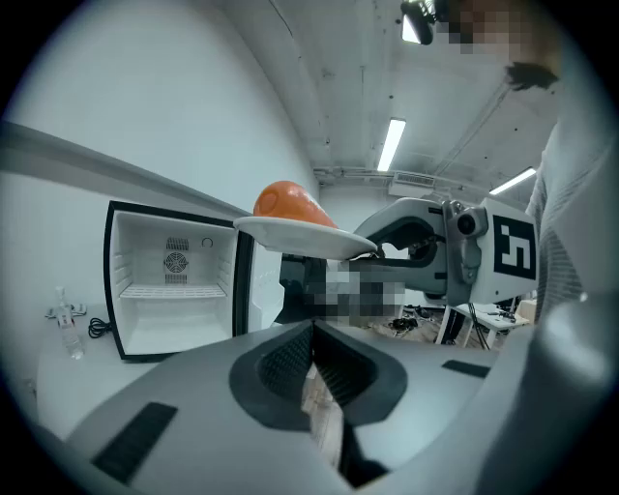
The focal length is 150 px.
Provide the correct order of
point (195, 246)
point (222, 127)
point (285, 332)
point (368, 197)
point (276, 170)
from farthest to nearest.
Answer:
1. point (368, 197)
2. point (276, 170)
3. point (222, 127)
4. point (195, 246)
5. point (285, 332)

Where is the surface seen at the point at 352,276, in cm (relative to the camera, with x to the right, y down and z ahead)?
(3.7, 2.5, 12.3)

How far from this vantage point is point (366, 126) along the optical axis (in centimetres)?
189.3

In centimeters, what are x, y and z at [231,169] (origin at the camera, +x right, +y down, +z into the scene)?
(-68.5, -68.3, 109.6)

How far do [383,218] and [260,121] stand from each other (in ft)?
6.200

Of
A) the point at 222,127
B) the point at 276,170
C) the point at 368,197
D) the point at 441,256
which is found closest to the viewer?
the point at 441,256

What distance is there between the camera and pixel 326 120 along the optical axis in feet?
6.212

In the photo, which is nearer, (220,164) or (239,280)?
(239,280)

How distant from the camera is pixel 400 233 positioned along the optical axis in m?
0.140

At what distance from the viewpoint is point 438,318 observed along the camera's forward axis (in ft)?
7.653

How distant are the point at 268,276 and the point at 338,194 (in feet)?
11.690

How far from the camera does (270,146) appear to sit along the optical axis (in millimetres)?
1540

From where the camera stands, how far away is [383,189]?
3.518 m

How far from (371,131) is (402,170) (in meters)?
1.330

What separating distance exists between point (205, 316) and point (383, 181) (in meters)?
4.196

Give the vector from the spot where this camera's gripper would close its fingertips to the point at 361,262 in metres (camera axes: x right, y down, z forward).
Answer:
(0.037, -0.040, 0.013)

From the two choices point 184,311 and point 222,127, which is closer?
point 184,311

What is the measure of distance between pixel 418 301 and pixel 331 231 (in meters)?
3.933

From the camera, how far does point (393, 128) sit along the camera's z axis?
1.441 meters

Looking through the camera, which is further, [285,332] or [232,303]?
[232,303]

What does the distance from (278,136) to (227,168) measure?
104.5cm

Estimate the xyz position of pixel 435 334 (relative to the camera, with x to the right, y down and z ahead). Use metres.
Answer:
(2.174, 1.502, 1.830)

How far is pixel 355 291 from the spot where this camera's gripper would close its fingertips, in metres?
0.036

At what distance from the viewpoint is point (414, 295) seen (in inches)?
112.63

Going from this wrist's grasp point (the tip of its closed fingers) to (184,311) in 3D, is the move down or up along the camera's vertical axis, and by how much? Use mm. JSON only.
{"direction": "down", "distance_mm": 224}

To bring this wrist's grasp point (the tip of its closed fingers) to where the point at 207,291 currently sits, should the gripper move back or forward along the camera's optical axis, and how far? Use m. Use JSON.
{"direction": "forward", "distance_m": 0.366}

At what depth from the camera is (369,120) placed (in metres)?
1.761
